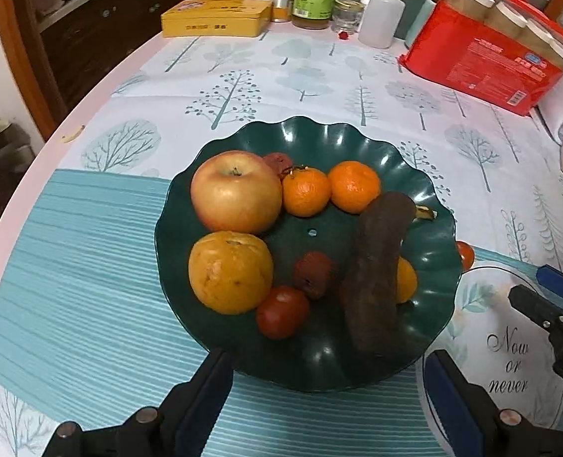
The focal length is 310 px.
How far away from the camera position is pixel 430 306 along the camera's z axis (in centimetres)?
20.4

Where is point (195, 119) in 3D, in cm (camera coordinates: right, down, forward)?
(-9.9, -12.5, 32.2)

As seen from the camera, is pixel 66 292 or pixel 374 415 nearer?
pixel 374 415

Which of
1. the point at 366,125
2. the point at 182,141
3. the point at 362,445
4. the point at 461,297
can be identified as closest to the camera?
the point at 362,445

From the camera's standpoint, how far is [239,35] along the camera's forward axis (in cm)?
45.1

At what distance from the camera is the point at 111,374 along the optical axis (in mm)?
182

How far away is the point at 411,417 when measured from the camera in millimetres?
176

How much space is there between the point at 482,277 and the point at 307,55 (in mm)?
397

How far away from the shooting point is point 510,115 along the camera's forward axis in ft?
1.414

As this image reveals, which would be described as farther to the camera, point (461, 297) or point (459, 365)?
point (461, 297)

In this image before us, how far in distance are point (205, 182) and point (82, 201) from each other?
0.531 feet

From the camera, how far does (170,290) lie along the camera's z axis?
0.193 meters

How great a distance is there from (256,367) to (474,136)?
411 mm

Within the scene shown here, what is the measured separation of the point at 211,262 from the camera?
17.3 centimetres

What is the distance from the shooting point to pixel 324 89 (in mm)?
371

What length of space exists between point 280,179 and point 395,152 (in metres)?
0.123

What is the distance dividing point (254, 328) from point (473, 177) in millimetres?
304

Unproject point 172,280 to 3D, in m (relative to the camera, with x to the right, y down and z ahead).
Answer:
(-0.076, 0.033, 0.199)

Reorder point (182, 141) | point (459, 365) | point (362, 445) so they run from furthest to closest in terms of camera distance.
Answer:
point (182, 141) → point (459, 365) → point (362, 445)

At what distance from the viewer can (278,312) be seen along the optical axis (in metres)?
0.185

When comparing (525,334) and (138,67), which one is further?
(138,67)

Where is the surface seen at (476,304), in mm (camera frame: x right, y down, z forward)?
(173, 64, 228)

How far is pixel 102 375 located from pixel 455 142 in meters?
0.455
